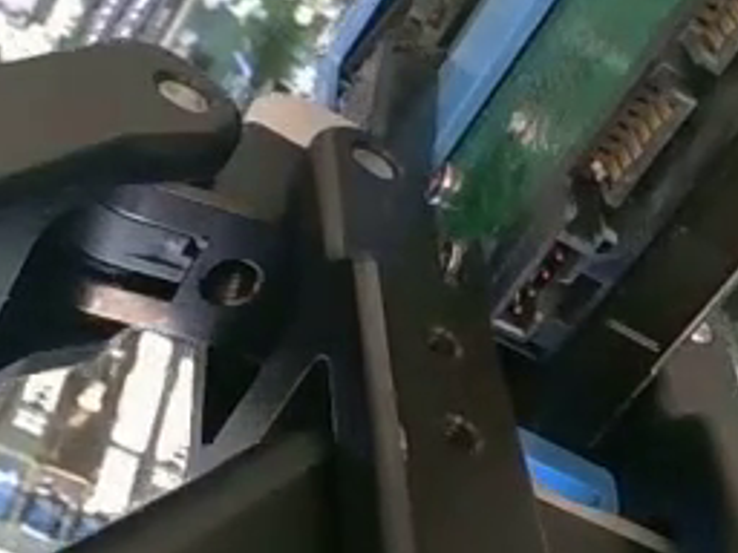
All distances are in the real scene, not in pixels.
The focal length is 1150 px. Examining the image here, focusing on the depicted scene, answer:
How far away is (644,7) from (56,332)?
0.063 m

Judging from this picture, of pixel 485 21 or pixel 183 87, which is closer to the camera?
pixel 183 87

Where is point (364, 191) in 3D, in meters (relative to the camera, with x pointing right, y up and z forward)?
(0.000, 0.008, 0.108)

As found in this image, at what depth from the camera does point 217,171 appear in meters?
0.111

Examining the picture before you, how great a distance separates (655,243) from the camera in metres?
0.110

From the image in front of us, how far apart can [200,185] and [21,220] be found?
0.060 ft

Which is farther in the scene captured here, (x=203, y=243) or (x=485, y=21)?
(x=485, y=21)

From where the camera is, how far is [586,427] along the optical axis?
0.119 metres

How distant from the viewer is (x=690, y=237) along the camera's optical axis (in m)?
0.109

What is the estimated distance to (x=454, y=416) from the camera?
0.086 metres

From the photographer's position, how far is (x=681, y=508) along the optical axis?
0.336 ft

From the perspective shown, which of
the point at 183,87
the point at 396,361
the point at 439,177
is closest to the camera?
the point at 396,361

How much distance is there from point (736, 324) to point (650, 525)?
0.329m

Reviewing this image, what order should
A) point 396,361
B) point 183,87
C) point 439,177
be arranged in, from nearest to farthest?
point 396,361 → point 183,87 → point 439,177

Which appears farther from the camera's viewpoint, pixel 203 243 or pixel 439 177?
pixel 439 177

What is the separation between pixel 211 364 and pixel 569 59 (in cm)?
4.9

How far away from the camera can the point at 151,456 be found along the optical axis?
51.1cm

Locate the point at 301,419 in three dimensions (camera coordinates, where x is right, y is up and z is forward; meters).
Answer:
(-0.005, -0.012, 0.096)

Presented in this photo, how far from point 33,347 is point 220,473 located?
0.096ft

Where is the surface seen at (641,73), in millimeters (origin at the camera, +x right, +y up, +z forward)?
(26, 19, 106)

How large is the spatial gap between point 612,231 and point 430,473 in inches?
1.59

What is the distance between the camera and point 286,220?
11.1 cm

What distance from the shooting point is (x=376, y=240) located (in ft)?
0.334
